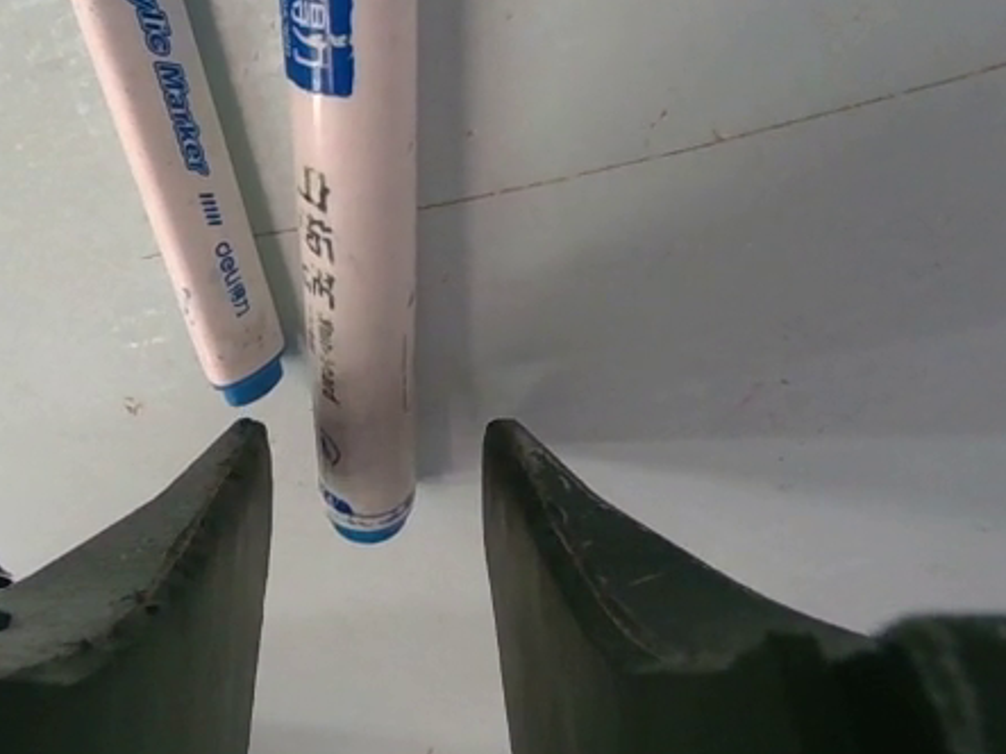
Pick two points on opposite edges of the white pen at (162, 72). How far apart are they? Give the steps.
Actual size ~ 1.2 cm
Edges: (105, 93), (199, 59)
Apparent size = sqrt((199 - 105)**2 + (93 - 59)**2) = 100 px
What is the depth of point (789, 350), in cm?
12.8
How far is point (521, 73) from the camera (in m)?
0.11
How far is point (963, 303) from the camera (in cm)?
11.7
